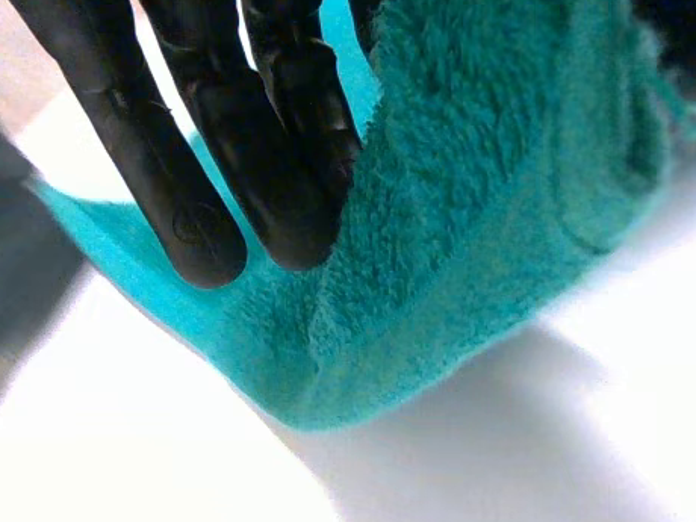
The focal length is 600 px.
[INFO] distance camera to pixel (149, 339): 273 millimetres
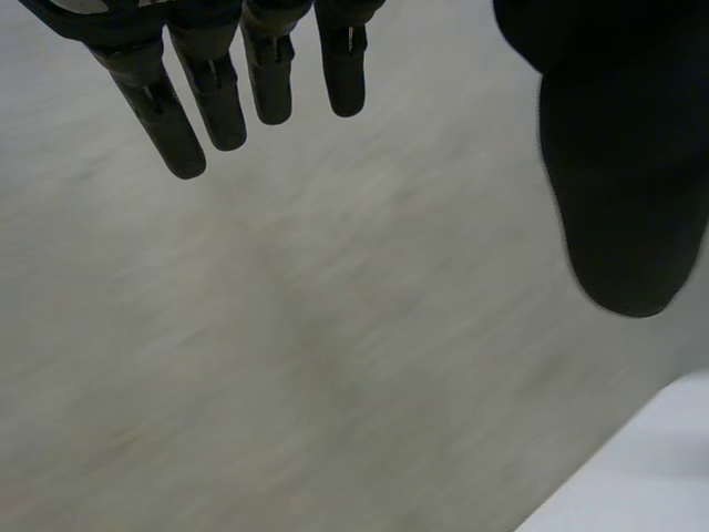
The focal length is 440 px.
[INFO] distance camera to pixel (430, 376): 697 millimetres
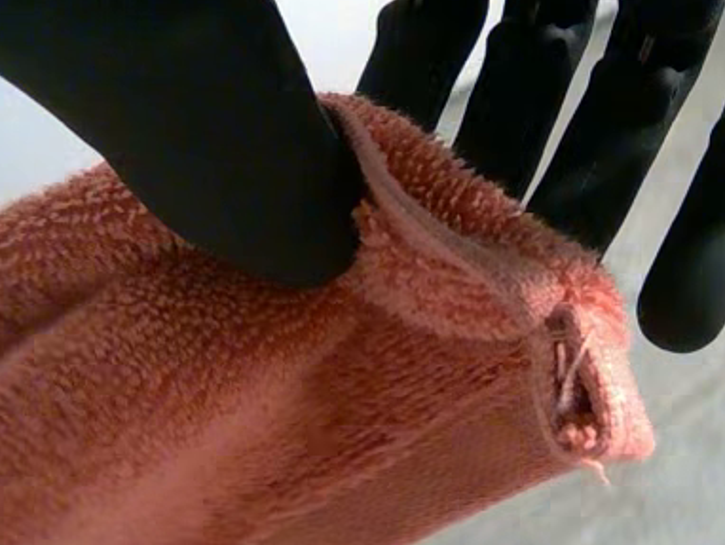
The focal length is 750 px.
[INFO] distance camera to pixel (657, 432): 748 millimetres
